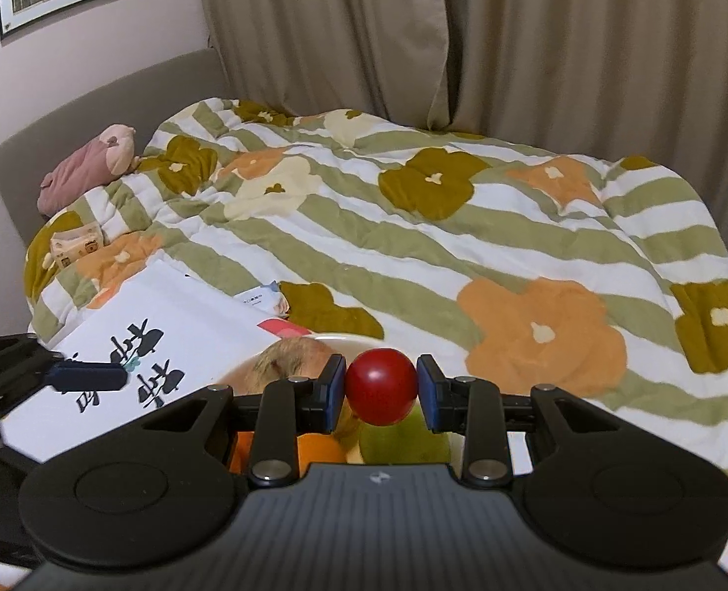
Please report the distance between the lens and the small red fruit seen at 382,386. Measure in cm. about 13.0 centimetres
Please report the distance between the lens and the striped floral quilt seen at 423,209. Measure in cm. about 77.4 centimetres
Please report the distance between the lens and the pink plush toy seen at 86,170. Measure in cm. about 85.5 centimetres
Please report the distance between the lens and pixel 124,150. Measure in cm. about 90.5 centimetres
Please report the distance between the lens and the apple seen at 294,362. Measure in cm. about 21.9 centimetres
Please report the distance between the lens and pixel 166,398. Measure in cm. about 28.6 centimetres
